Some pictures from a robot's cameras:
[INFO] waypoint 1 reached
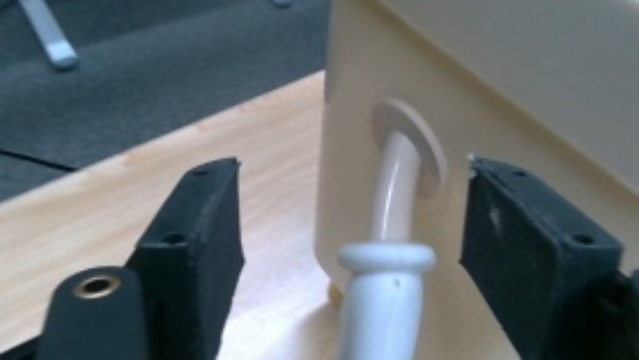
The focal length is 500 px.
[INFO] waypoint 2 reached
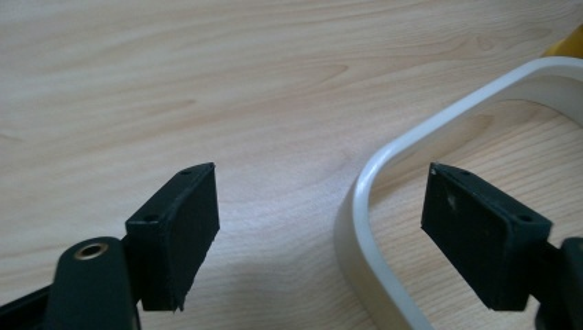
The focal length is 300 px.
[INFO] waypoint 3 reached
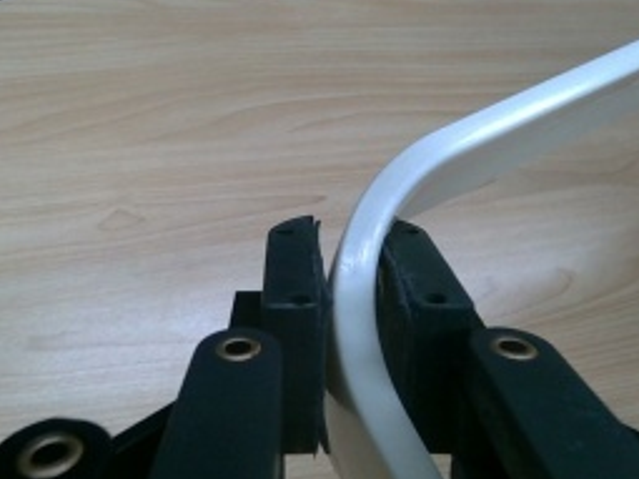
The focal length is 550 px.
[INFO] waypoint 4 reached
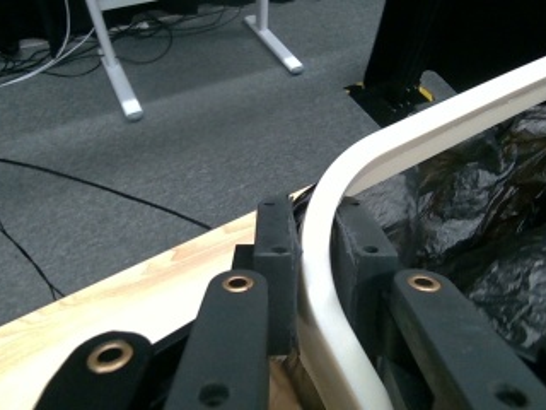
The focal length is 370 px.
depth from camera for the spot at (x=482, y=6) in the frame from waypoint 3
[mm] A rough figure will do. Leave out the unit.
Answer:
388
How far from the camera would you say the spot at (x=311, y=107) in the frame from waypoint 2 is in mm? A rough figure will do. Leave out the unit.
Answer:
176
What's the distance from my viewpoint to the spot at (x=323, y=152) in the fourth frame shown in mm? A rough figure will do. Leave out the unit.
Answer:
1426
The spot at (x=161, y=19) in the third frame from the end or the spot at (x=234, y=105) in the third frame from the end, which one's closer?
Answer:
spot at (x=234, y=105) in the third frame from the end
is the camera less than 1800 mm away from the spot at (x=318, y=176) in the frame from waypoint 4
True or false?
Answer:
True
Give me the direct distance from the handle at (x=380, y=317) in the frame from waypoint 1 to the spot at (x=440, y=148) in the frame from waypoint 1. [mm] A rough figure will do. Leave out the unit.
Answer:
61
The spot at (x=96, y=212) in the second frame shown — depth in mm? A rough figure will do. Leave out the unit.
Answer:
139
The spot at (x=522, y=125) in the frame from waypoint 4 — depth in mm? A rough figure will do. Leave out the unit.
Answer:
192
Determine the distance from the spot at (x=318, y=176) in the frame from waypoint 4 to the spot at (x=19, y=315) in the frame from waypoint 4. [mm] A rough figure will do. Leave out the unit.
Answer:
1016
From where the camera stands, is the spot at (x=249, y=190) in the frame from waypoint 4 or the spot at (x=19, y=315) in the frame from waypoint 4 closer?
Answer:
spot at (x=19, y=315) in the frame from waypoint 4
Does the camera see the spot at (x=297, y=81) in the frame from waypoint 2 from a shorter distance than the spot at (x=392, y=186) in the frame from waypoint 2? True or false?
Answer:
False
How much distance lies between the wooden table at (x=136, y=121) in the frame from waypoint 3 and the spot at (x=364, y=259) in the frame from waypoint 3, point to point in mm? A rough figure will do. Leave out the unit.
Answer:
234
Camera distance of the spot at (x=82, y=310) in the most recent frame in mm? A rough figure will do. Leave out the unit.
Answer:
415
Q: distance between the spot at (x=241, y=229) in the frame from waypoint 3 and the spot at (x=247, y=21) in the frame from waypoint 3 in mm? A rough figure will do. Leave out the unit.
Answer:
156
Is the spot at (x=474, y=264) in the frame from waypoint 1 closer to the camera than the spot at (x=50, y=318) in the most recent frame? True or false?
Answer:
True
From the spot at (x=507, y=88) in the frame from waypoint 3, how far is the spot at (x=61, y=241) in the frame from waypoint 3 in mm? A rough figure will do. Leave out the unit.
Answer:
275
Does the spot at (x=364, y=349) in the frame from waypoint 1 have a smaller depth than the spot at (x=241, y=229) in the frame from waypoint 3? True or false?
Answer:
True
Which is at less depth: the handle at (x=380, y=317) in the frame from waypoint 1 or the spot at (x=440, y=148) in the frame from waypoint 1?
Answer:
handle at (x=380, y=317) in the frame from waypoint 1
